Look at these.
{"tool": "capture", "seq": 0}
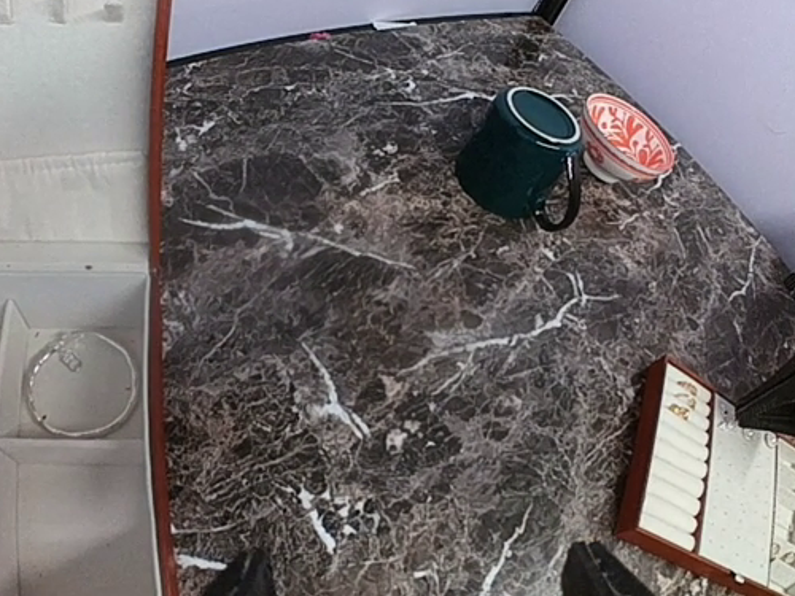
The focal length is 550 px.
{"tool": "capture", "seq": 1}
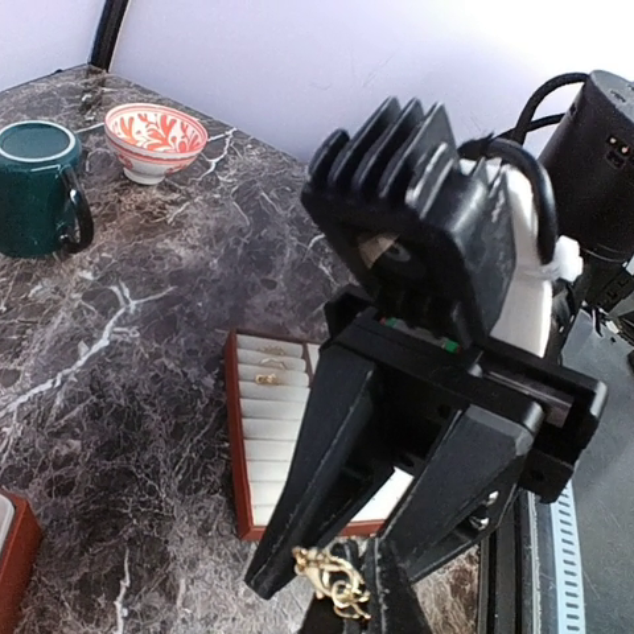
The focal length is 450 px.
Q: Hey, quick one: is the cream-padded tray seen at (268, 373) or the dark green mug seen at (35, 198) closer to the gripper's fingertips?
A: the cream-padded tray
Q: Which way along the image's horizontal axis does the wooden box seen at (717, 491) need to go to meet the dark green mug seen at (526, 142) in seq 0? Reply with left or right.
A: left
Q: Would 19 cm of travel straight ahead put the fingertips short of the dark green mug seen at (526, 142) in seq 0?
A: yes
